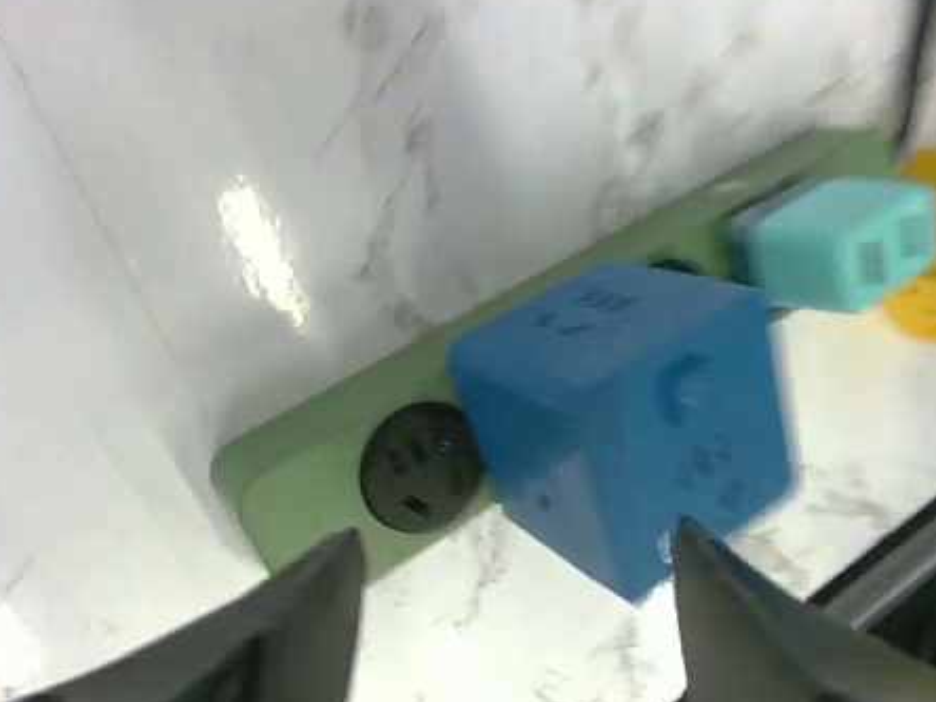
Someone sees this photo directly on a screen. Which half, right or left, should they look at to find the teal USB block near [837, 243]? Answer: right
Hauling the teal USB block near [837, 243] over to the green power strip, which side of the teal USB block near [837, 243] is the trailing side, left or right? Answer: right
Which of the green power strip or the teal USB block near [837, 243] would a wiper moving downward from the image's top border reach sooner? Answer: the teal USB block
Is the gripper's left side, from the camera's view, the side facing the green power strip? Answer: yes
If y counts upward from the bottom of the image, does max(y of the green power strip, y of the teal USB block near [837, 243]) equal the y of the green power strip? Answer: no
